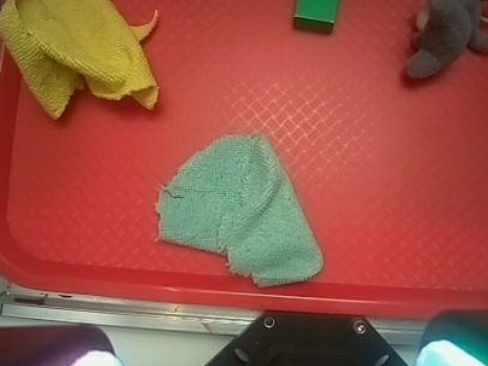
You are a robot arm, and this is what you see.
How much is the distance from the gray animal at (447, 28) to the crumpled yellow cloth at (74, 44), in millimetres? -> About 256 millimetres, straight-line.
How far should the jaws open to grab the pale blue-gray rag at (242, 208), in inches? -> Best guess: 3.5 inches.
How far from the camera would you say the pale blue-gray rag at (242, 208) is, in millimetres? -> I'd estimate 280 millimetres.
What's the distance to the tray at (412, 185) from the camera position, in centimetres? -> It's roughly 28.7 centimetres from the lens.
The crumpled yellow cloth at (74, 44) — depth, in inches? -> Roughly 10.7 inches from the viewpoint.
